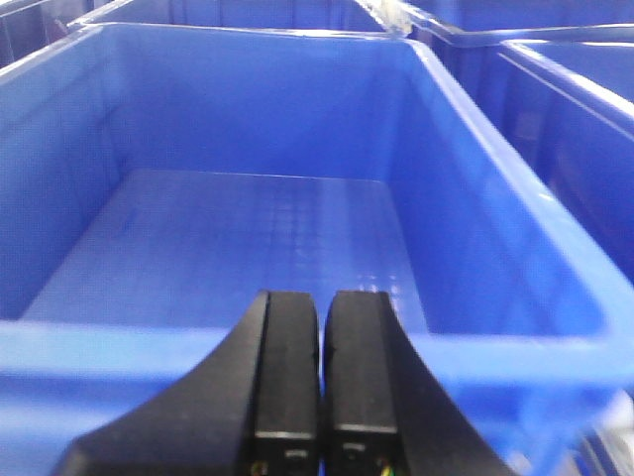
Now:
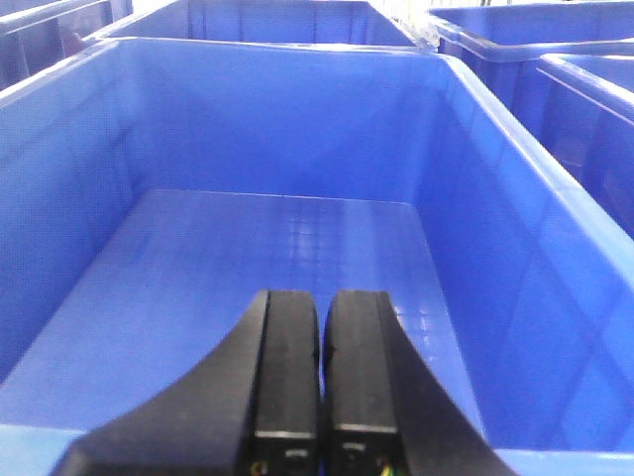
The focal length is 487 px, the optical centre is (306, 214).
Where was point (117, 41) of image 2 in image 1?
[101, 26]
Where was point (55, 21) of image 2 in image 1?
[38, 8]
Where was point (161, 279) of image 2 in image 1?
[148, 251]
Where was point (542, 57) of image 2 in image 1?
[503, 42]
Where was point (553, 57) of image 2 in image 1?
[513, 42]
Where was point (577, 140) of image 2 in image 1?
[534, 120]
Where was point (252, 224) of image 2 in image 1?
[233, 201]
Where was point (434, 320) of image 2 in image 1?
[402, 284]
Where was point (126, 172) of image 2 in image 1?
[111, 152]
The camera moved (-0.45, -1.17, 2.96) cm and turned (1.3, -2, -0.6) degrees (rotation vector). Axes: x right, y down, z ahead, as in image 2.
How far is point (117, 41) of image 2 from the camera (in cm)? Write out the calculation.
In image 1: (101, 26)
Lens distortion: small
Without the rotation = (101, 26) rotated by (-1.3, 2, 0.6) degrees = (124, 39)
Parallax in x = 124 - 117 = 7 px, too small to triangulate
Estimated depth ≈ 45.1 cm
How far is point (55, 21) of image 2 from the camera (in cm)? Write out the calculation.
In image 1: (38, 8)
Lens distortion: small
Without the rotation = (38, 8) rotated by (-1.3, 2, 0.6) degrees = (64, 22)
Parallax in x = 64 - 55 = 9 px, too small to triangulate
Estimated depth ≈ 72.4 cm
